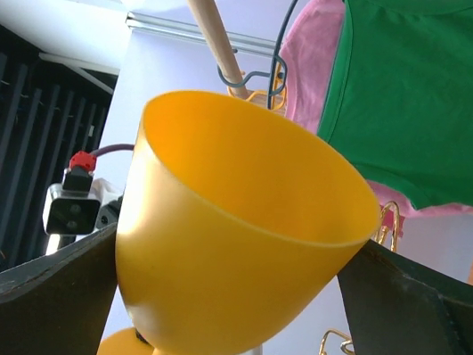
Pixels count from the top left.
> fingertips to the wooden post near x=207, y=10 under 40 centimetres?
1. No
2. Yes
2
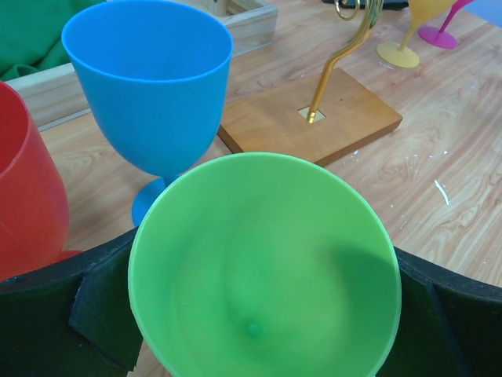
> fingertips to the green garment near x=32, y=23 under 80 centimetres?
1. Yes
2. No
1
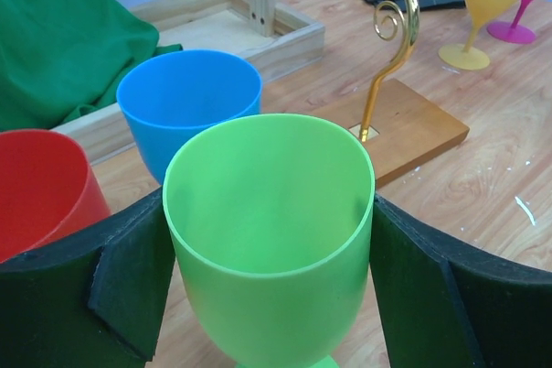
> fingertips to the green garment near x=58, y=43 under 59 centimetres?
1. No
2. Yes
2
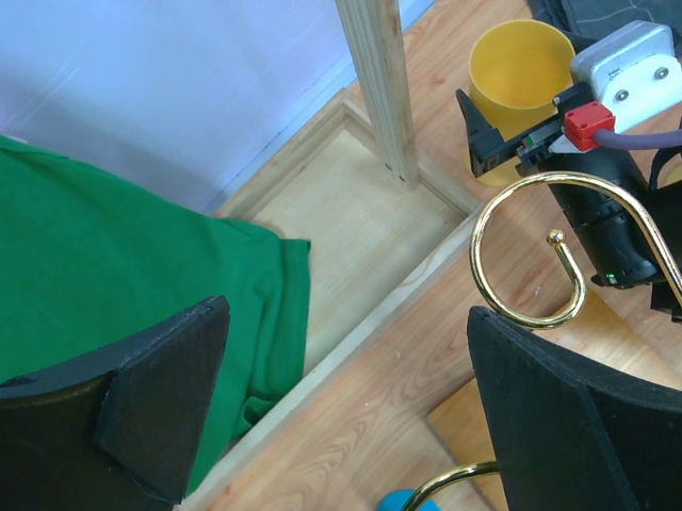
> fingertips to the green garment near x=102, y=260 under 15 centimetres?
1. No
2. Yes
1
